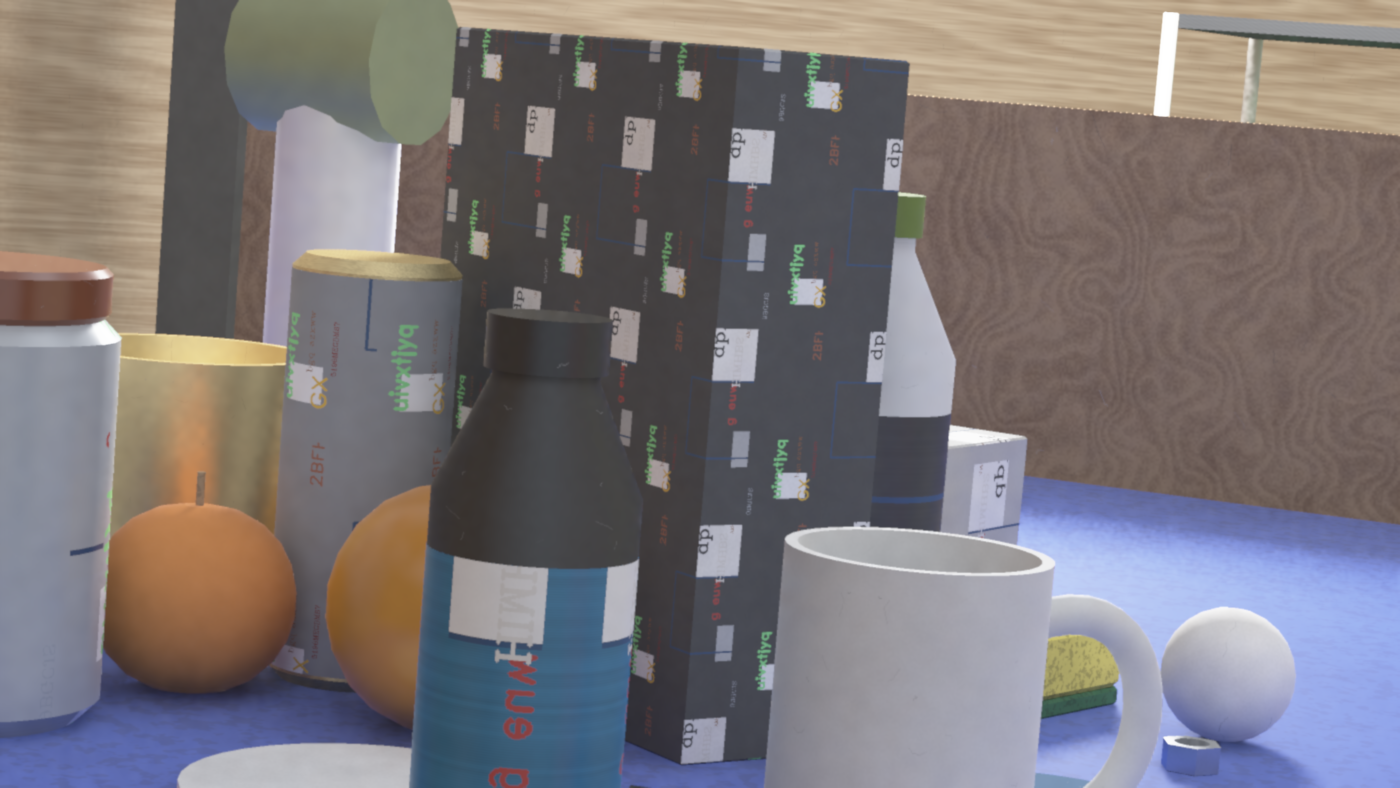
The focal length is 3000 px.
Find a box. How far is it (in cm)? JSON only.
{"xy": [707, 307], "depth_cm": 85.6}
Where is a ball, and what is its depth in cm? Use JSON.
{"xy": [1227, 674], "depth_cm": 93.8}
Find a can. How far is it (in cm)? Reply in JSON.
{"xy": [357, 416], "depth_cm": 91.5}
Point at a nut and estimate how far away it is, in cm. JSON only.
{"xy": [1190, 755], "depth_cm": 90.7}
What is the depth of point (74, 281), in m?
0.829
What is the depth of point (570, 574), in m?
0.695
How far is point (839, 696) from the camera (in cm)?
70.5
